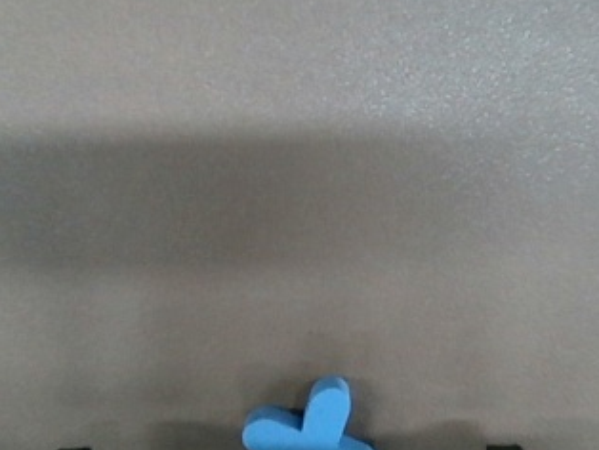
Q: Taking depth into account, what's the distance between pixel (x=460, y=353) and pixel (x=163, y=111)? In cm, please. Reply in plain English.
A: Approximately 8.1 cm.
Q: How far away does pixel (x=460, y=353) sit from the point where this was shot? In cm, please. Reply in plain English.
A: Pixel (x=460, y=353) sits about 15.8 cm away.
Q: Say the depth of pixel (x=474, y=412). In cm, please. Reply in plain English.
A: Close to 15.9 cm.
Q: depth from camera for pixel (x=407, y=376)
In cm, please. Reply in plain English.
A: Somewhere near 15.9 cm.
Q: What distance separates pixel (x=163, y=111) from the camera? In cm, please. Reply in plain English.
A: Pixel (x=163, y=111) sits about 15.5 cm away.
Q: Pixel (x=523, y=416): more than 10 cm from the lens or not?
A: Yes.
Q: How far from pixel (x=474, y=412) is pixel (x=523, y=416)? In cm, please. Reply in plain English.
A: Estimated: 1.1 cm.
